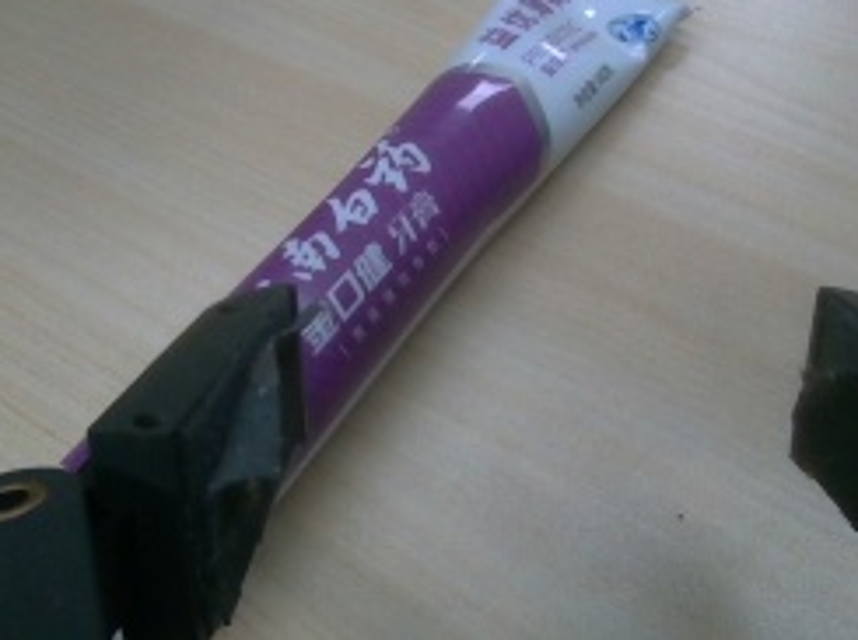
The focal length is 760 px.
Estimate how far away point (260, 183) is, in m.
0.180
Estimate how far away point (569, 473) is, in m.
0.140
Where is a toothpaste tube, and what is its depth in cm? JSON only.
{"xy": [569, 40], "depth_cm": 17.5}
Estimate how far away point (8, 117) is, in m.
0.194
